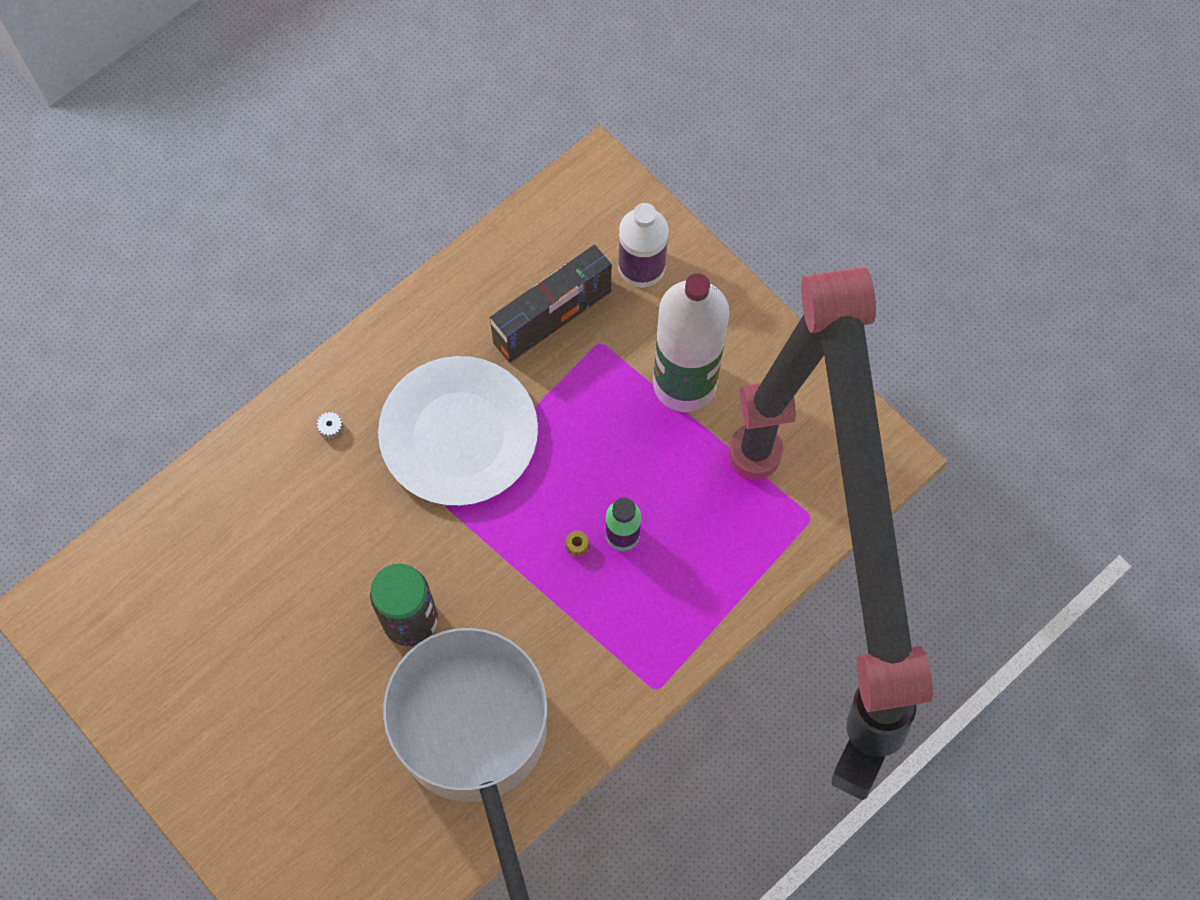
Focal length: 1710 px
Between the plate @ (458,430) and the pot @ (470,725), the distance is 1.3 feet.
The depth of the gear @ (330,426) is 7.6 feet.
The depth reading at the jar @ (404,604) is 6.9 feet.
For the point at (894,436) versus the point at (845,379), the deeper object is the point at (894,436).
